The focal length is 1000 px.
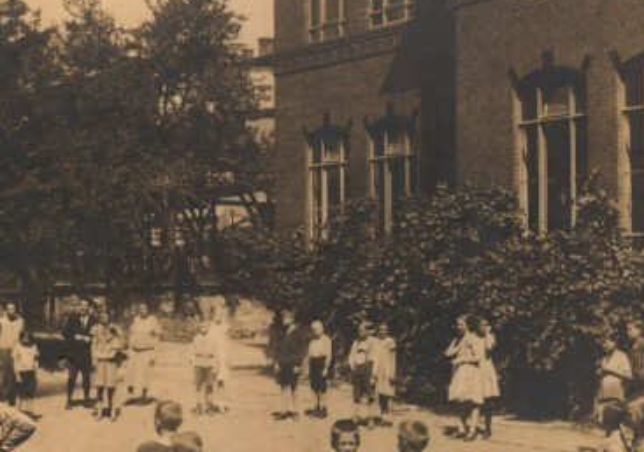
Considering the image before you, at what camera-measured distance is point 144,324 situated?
1630 centimetres

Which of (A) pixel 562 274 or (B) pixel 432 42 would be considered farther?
(B) pixel 432 42

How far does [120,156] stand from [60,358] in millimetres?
5248

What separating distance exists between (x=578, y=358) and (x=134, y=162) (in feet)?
45.7

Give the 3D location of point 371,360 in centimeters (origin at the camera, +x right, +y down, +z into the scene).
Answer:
(75, 205, 1512)

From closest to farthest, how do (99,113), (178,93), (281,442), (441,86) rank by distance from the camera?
1. (281,442)
2. (441,86)
3. (99,113)
4. (178,93)

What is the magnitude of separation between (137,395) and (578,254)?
781cm

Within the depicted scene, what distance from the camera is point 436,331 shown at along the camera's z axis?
57.2 feet

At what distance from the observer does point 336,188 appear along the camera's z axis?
76.3ft

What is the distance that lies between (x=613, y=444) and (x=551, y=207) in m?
10.5

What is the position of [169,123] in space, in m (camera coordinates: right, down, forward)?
(-5.27, -3.52, 34.87)

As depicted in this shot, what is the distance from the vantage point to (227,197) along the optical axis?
3888 centimetres

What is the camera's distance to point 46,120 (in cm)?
2331

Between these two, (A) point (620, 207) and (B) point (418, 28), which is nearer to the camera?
(A) point (620, 207)

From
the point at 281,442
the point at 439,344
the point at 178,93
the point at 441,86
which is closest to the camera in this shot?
the point at 281,442

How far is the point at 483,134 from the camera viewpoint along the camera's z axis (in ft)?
59.9

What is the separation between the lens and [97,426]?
14962mm

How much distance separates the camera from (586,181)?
16.2 metres

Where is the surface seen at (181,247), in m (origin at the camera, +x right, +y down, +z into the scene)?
(-4.45, 0.70, 31.69)

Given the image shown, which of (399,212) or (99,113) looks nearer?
(399,212)

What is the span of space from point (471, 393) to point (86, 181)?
12.8 m

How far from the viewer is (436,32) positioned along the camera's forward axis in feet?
69.1

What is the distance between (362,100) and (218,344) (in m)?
8.48
